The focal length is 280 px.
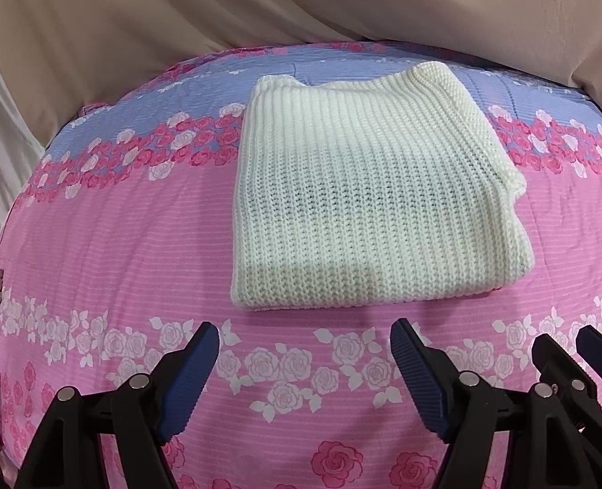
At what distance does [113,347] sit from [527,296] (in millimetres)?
390

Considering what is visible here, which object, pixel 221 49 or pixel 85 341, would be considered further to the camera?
pixel 221 49

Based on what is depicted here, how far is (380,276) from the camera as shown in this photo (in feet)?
0.57

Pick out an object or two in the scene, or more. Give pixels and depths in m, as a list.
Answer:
- pink rose-print bedspread (121, 248): 0.267 m

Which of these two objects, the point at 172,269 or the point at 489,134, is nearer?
the point at 489,134

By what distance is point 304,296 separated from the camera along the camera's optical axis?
0.599ft

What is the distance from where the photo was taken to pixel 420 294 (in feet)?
0.56

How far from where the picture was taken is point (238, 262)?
7.79 inches

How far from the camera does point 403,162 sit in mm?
196

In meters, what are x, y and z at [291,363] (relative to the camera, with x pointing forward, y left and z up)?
(0.199, 0.007, -0.089)

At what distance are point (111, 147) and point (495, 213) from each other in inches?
20.28

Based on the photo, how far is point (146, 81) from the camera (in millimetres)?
518

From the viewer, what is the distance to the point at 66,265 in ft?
0.88

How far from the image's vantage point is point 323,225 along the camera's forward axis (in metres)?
0.20

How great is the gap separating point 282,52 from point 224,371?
21.46 inches

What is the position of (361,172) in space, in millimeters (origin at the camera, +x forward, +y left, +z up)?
(195, -43, 52)

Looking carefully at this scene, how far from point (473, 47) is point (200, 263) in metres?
0.56

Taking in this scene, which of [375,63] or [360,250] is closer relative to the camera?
[360,250]
